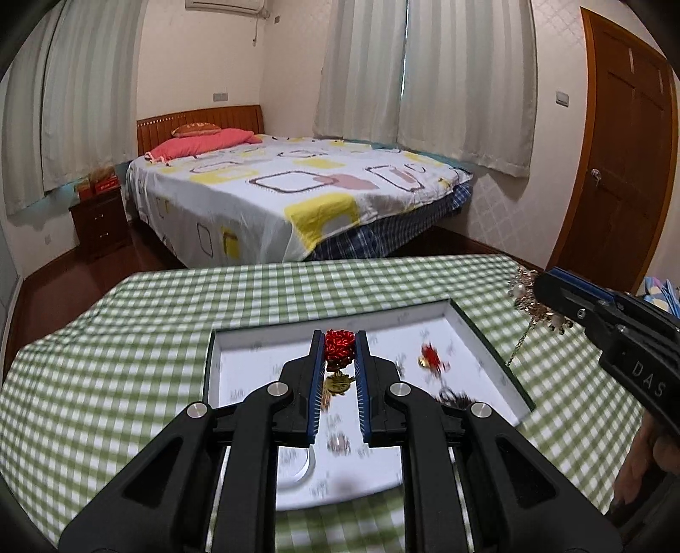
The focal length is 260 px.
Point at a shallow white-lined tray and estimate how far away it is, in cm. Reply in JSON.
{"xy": [341, 469], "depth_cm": 19.4}
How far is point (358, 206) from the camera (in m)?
0.66
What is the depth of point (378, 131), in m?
1.68
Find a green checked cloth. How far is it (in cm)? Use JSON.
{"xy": [140, 344], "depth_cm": 28.9}
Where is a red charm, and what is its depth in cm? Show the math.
Pixel: (338, 344)
Opposite edges: (339, 330), (339, 370)
Size in the image = 370 - 330 = 40 px
Real size ≈ 1.9 cm
Depth = focal length · real size / size in the image = 260 · 1.9 / 40 = 12.3 cm
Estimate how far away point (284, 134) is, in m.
2.36
